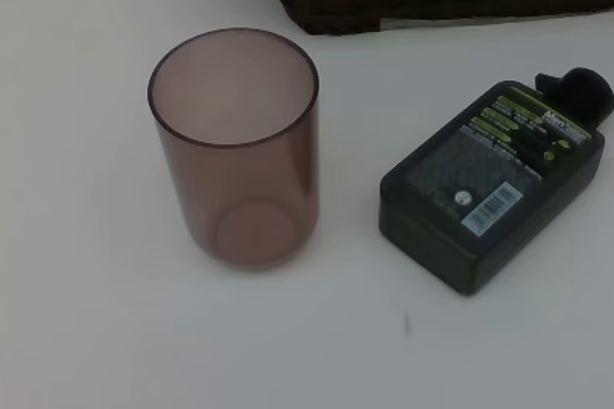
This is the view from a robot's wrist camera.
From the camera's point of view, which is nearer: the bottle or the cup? The cup
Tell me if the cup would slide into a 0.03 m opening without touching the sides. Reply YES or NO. NO
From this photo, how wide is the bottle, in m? 0.068 m
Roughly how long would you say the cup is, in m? 0.108 m
